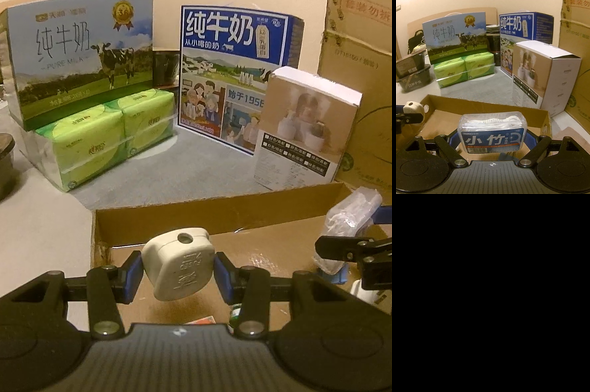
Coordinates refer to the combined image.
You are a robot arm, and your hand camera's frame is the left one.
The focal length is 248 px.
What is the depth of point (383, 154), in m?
0.32
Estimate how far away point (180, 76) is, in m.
0.47
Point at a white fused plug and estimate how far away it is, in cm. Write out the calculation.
Location: (181, 263)
Edge pixels: (146, 275), (215, 250)
Size in pixels = √((215 - 146)² + (275 - 250)²) = 73 px
Physical size ≈ 4.2 cm
Depth = focal length × physical size / size in pixels = 248 × 4.2 / 73 = 14.3 cm
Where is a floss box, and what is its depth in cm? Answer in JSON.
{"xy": [349, 219], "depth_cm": 15.5}
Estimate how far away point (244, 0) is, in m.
0.78
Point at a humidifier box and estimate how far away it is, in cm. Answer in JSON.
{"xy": [305, 126], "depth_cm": 28.9}
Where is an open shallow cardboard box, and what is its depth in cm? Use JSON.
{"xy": [219, 215], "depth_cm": 28.0}
